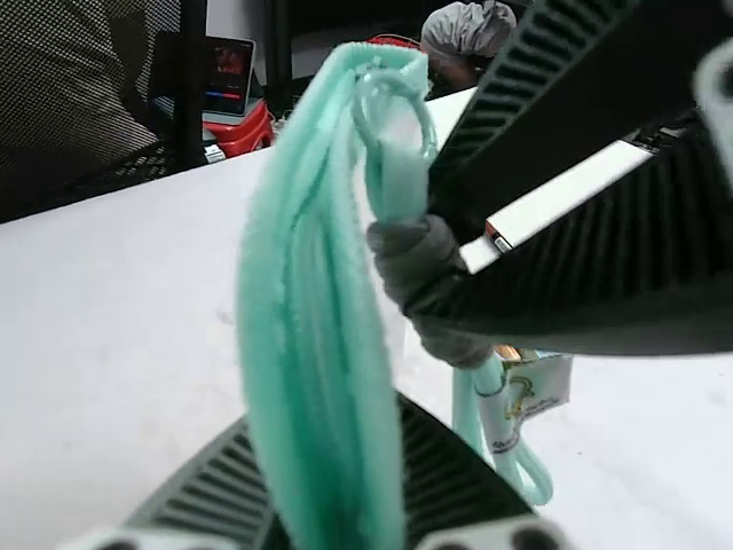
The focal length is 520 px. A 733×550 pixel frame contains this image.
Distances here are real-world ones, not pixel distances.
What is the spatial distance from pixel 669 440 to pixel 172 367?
0.981ft

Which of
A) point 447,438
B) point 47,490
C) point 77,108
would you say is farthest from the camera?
point 77,108

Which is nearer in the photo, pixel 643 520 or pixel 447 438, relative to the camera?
pixel 447 438

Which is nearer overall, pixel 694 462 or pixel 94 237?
pixel 694 462

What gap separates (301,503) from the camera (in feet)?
0.372

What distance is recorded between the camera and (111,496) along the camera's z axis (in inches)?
10.29

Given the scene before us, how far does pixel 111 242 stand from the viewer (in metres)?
0.416

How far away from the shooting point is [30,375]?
0.316 metres

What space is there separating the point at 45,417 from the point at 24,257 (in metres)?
0.162

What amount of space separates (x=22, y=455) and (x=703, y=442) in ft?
1.243

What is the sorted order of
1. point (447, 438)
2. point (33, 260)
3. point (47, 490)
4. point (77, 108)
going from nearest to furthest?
point (447, 438), point (47, 490), point (33, 260), point (77, 108)

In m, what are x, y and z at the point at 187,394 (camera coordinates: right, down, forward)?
(-0.106, 0.072, 0.309)

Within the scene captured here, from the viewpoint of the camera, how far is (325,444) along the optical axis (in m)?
0.117

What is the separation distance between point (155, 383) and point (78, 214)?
8.20 inches

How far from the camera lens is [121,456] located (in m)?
0.278

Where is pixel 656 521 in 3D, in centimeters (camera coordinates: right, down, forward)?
(14.8, 12.6, 26.3)

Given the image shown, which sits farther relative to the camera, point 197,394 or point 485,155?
point 197,394

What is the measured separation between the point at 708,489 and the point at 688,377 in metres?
0.080

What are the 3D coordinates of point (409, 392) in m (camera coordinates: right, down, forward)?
(0.027, 0.073, 0.317)

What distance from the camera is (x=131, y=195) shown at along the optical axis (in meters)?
0.466

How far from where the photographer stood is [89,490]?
0.863 ft

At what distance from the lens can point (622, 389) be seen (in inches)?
12.85

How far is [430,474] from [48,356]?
297 millimetres
